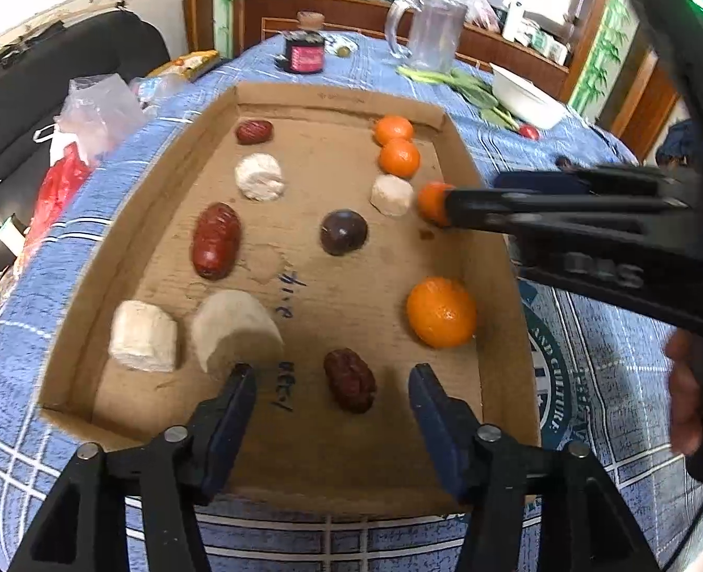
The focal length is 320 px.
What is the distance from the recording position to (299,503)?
81 mm

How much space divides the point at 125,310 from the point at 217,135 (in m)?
0.185

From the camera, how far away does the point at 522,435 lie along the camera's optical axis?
113mm

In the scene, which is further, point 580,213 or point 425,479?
point 425,479

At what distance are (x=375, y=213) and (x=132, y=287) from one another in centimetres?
16.0

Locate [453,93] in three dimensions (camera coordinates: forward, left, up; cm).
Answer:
(39.7, -15.5, 28.3)

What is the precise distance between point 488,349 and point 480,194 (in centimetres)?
8.1

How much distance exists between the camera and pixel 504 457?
65 millimetres

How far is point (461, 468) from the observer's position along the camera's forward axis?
67 mm

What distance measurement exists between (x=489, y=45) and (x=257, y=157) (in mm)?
998

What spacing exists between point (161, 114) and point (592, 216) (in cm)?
35.7

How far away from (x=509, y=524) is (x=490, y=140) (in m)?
0.380

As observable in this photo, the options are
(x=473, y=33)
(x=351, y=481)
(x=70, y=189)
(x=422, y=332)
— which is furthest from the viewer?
(x=473, y=33)

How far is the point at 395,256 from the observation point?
0.192 meters

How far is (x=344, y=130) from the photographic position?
274 millimetres

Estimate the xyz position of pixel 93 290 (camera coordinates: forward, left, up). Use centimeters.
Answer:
(11.8, 12.4, -0.3)

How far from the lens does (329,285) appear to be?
172 millimetres

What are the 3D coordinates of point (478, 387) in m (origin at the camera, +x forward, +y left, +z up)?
(0.152, -0.067, -0.053)

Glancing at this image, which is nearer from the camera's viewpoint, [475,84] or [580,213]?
[580,213]

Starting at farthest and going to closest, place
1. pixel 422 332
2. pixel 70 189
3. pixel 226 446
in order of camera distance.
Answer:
pixel 70 189 → pixel 422 332 → pixel 226 446

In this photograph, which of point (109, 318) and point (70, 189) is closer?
point (109, 318)

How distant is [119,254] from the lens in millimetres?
137

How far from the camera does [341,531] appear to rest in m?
0.105
